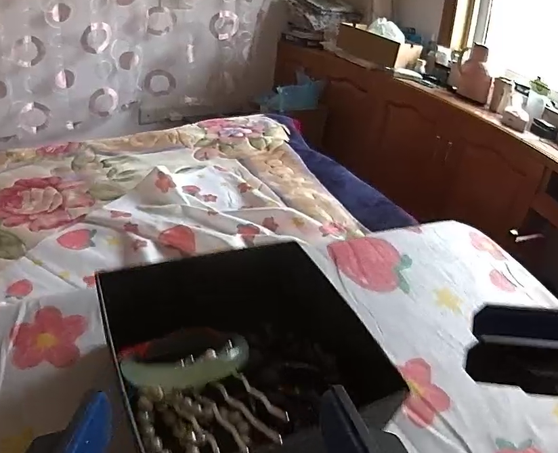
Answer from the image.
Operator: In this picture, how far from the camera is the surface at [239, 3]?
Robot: 186.6 centimeters
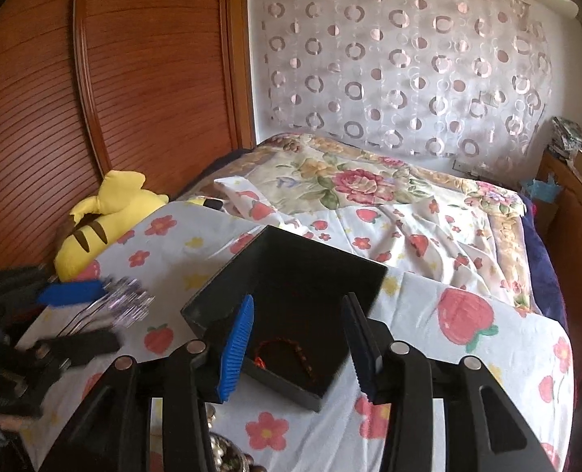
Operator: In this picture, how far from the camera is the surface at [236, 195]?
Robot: 75.4 centimeters
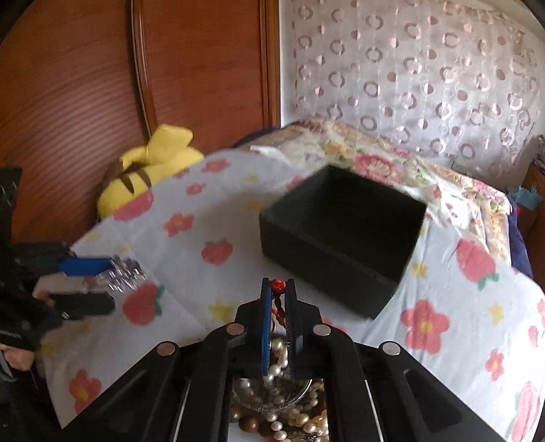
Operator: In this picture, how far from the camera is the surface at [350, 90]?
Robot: 163.6 centimeters
